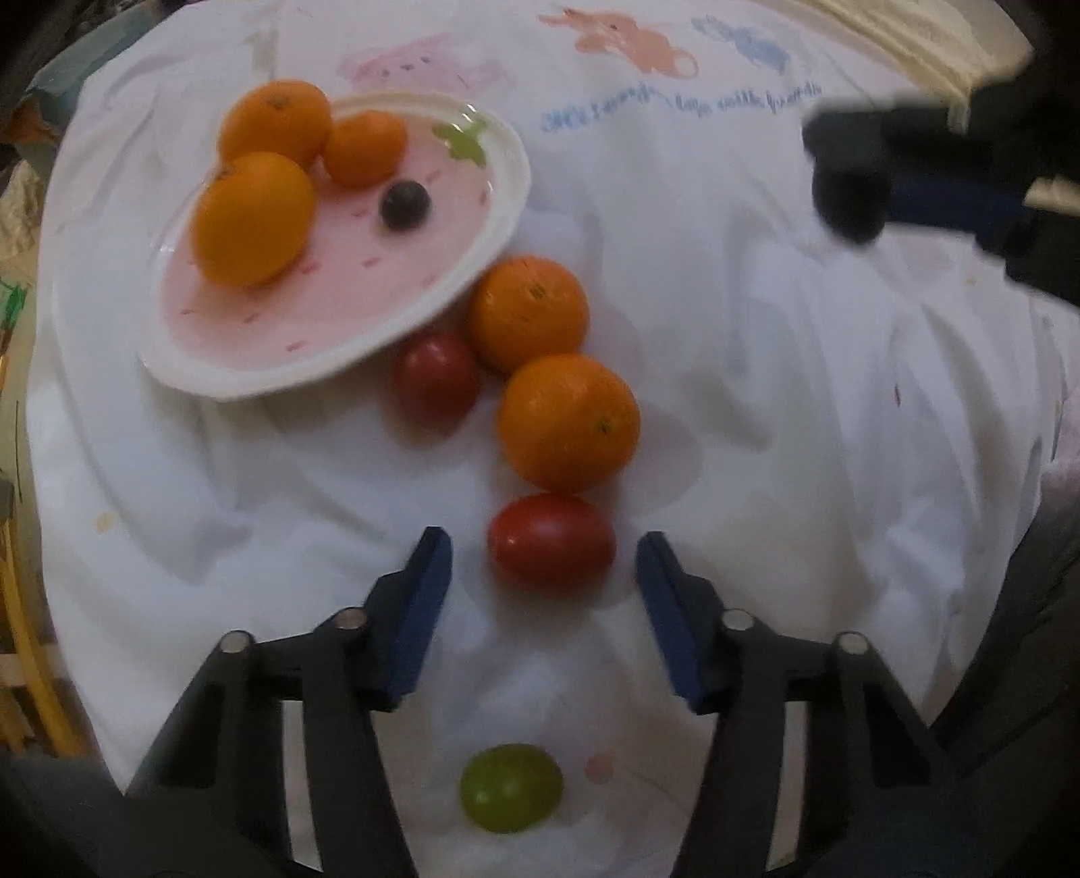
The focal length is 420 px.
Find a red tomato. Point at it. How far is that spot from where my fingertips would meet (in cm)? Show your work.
Where the fingertips would meet: at (542, 542), depth: about 13.1 cm
Red tomato: at (549, 541), depth: about 11.2 cm
Ahead = object depth - fingertip depth = 11.2 - 13.1 = -1.9 cm
Right of the fingertips: about 0.2 cm
Down from the fingertips: about -0.5 cm
Total distance = sqrt(ahead^2 + right^2 + down^2) = sqrt((-1.9)^2 + 0.2^2 + (-0.5)^2) = 2.0 cm
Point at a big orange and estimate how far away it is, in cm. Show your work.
Position in the image: (568, 416)
Edges: (497, 423), (639, 423)
Apparent span = 639 - 497 = 142 px
Real span: about 4.1 cm
Distance from the camera = focal length * real span / apparent span = 420 * 4.1 / 142 = 12.1 cm
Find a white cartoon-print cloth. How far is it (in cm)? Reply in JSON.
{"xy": [849, 422], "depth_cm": 13.7}
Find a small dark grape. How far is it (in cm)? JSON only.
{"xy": [406, 202], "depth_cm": 15.5}
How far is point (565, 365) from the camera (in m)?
0.120
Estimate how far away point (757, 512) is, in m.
0.126
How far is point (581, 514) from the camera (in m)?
0.117
